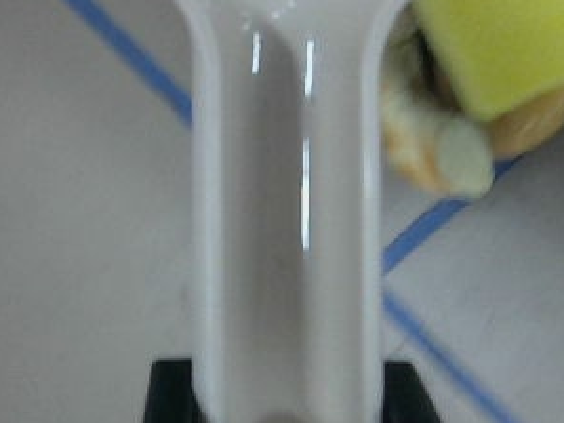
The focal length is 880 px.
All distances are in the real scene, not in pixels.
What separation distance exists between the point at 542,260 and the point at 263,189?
30.3 centimetres

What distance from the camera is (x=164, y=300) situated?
408 mm

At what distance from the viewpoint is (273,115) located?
141 mm

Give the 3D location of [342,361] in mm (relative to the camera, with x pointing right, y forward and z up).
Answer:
(9, 139, -23)

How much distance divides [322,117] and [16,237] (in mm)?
289

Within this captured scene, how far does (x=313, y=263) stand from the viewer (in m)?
0.140

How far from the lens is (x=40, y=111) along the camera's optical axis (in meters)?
0.385

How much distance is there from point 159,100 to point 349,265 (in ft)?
0.867

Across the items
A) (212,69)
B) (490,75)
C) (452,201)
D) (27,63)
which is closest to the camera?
(212,69)

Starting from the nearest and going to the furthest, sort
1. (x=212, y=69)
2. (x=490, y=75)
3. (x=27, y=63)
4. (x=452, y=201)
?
(x=212, y=69), (x=490, y=75), (x=27, y=63), (x=452, y=201)

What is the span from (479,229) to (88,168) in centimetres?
18.0

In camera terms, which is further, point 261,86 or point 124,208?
point 124,208

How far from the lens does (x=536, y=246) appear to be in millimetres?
415

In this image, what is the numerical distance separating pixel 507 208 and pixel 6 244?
230 mm

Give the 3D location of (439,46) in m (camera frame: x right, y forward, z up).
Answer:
(0.052, 0.295, 0.055)

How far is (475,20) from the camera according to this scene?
292mm

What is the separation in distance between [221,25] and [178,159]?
10.13 inches

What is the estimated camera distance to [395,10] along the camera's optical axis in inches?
5.50

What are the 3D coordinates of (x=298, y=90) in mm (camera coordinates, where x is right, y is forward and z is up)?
(3, 142, 19)

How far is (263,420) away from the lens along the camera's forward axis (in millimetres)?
140

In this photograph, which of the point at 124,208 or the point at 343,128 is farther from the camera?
the point at 124,208

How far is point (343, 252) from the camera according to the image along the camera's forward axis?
13.8 cm

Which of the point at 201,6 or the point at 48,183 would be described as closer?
the point at 201,6
